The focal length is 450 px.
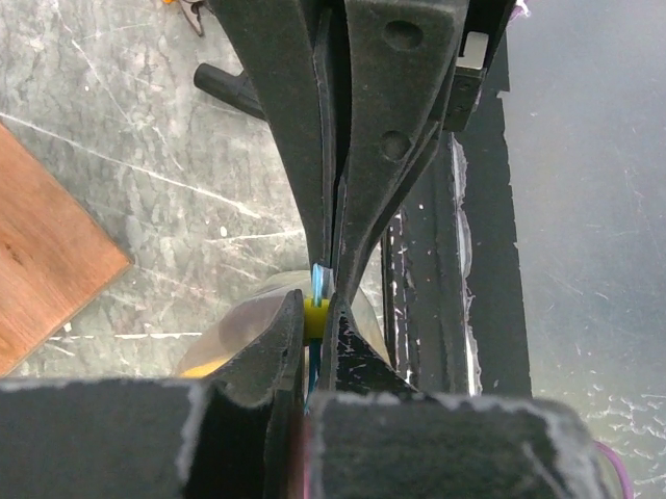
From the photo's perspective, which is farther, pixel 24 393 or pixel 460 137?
pixel 460 137

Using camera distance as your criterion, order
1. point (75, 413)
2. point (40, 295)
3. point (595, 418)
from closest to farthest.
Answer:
point (75, 413)
point (40, 295)
point (595, 418)

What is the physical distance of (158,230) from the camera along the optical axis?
0.374 metres

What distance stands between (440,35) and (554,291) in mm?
369

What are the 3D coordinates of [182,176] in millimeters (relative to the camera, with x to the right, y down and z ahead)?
(-127, -62, 383)

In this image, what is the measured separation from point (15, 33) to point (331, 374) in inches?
18.06

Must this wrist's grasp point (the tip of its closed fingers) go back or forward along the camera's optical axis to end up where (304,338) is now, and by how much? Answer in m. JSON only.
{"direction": "back", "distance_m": 0.042}

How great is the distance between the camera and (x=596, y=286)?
40.2 cm

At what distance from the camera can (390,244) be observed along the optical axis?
1.283ft

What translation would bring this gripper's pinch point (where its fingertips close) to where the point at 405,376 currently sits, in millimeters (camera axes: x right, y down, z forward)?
(64, 88, 225)

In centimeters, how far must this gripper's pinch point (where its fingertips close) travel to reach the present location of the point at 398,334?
24.3

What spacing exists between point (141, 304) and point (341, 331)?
0.301 metres

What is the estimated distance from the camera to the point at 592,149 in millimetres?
423

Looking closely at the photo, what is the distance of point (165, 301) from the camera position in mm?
365

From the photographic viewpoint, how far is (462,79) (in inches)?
5.06

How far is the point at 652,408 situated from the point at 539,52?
34.7 cm

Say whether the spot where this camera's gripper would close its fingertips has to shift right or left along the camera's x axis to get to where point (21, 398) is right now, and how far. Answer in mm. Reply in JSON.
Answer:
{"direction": "left", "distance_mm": 20}

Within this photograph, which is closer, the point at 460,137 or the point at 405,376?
the point at 405,376

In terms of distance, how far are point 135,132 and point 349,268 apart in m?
0.314

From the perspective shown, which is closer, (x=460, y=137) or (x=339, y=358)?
(x=339, y=358)

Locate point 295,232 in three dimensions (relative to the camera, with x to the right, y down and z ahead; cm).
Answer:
(-3.2, -1.5, 38.5)

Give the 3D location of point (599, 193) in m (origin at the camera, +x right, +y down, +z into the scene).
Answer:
(0.252, -0.052, 0.416)

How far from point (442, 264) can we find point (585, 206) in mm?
151

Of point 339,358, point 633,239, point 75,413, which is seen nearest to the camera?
point 75,413

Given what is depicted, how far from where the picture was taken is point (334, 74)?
0.101 meters

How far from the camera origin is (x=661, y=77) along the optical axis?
0.444m

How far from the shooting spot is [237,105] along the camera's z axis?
0.386 meters
